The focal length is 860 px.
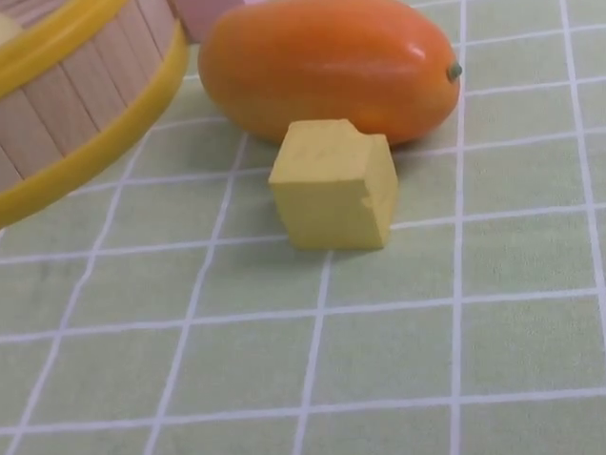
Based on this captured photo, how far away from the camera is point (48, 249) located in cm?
36.2

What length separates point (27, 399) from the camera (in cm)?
31.0

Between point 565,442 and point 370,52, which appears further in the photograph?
point 370,52

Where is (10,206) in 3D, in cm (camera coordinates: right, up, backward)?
(-11.9, 0.9, -37.9)

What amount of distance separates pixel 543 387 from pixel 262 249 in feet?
0.400

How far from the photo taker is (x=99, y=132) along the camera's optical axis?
38.7 centimetres

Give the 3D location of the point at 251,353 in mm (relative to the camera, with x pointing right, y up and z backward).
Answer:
(-17, -42, -294)

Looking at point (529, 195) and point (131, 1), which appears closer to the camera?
point (529, 195)

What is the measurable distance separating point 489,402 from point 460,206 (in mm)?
85

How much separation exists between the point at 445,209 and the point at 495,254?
31 millimetres

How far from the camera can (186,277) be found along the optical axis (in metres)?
0.328

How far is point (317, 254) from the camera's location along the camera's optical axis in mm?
317

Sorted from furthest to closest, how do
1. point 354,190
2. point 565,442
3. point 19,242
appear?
point 19,242 > point 354,190 > point 565,442

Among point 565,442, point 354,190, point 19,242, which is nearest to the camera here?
point 565,442

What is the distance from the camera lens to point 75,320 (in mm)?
330

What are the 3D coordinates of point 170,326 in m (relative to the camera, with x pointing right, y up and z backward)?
(-0.046, -0.035, -0.314)

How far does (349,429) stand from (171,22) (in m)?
0.238

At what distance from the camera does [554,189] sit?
307 mm

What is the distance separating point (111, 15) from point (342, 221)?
0.469ft

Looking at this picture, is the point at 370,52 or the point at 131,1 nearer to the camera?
the point at 370,52

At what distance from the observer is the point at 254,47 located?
0.334 meters

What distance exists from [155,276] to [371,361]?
97 mm

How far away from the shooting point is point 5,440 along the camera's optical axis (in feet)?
0.985
